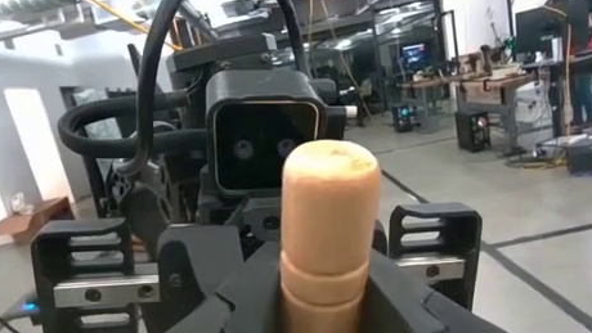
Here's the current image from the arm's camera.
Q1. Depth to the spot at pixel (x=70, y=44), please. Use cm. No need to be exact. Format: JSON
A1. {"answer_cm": 581}

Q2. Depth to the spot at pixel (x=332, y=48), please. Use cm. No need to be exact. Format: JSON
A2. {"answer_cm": 671}

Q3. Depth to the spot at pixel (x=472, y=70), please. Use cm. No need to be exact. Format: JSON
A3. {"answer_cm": 564}

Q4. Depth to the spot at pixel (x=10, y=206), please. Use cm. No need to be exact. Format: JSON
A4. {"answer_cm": 526}

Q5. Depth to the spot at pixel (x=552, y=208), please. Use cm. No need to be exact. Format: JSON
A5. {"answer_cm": 318}

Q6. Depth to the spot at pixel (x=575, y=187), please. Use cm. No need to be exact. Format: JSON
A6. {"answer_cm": 350}

